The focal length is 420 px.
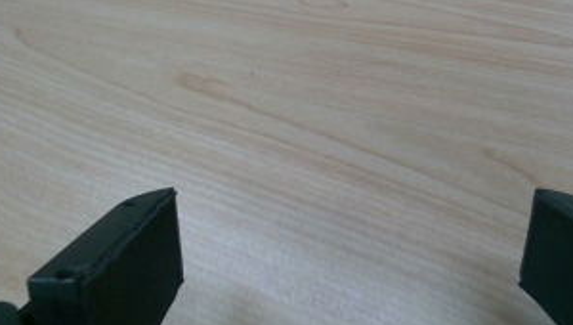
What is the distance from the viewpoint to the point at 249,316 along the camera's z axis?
0.116 meters

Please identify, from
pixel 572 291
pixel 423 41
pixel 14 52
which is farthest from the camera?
pixel 14 52

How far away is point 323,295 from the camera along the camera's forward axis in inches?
4.56

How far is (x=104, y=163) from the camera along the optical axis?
6.01 inches

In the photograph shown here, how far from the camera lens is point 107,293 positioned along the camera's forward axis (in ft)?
0.216

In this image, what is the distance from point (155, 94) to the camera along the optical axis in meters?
0.166

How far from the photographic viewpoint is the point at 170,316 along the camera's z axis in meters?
0.120

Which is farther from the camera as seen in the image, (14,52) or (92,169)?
(14,52)

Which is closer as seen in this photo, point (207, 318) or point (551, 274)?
point (551, 274)

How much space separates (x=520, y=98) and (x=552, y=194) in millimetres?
69

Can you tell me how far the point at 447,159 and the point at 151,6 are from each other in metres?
0.147

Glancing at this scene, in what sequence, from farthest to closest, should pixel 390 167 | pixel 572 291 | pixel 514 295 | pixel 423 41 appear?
1. pixel 423 41
2. pixel 390 167
3. pixel 514 295
4. pixel 572 291

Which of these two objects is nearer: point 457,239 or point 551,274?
point 551,274

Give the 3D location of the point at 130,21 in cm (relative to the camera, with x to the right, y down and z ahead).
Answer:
(-6.9, -6.2, 19.2)

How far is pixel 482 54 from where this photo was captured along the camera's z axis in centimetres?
15.2

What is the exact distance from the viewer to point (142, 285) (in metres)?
0.076

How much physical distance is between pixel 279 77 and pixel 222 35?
3.6 centimetres

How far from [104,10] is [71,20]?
0.015 meters

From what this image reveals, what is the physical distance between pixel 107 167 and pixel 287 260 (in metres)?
0.075

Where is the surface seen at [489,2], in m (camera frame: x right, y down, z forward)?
(0.083, -0.065, 0.165)

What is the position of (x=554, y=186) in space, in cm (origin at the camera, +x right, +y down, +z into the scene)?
(8.2, 0.7, 12.1)

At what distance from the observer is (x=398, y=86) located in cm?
15.0

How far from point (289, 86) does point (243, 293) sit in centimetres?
7.7
